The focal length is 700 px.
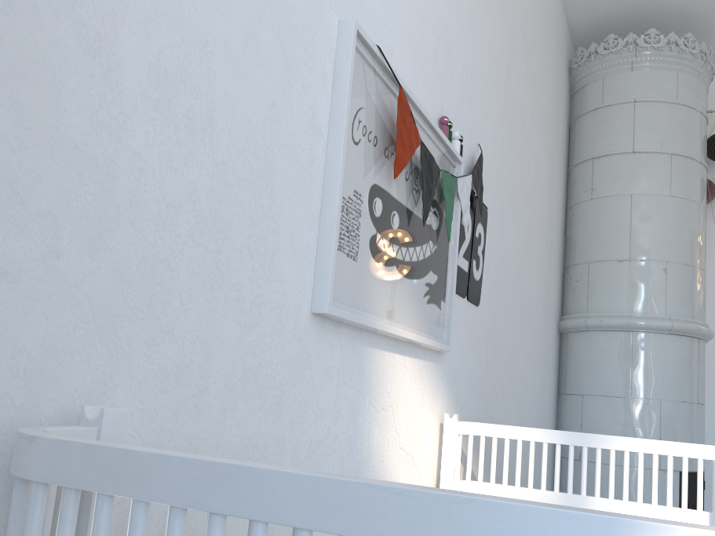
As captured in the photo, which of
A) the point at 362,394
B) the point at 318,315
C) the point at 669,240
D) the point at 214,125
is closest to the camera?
the point at 214,125

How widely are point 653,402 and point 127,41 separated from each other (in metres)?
3.11

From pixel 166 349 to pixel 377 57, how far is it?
0.72m

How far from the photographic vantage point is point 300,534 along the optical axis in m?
0.41

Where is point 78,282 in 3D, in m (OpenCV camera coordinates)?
(-0.26, 0.01, 0.65)

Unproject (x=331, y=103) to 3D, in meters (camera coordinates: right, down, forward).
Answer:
(-0.04, -0.27, 1.14)

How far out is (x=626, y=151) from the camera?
3492 millimetres

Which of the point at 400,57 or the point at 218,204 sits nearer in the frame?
the point at 218,204

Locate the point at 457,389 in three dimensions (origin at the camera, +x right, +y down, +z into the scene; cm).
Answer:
(27, 33, 186)

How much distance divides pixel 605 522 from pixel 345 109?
2.90 ft

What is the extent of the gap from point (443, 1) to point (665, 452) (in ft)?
3.88

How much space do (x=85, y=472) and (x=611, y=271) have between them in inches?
129

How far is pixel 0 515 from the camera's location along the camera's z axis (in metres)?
0.58

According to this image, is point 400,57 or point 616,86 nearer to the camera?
point 400,57

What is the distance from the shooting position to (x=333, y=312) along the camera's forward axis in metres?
1.09

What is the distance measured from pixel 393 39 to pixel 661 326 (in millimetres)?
2410

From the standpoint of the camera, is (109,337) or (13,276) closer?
(13,276)

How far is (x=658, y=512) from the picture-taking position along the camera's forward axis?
1.55 metres

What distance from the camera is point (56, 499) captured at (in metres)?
0.63

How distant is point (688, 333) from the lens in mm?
3294

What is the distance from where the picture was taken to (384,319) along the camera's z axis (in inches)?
51.4

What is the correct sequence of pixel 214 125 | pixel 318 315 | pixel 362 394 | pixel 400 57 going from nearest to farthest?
pixel 214 125
pixel 318 315
pixel 362 394
pixel 400 57

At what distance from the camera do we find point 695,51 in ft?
11.6
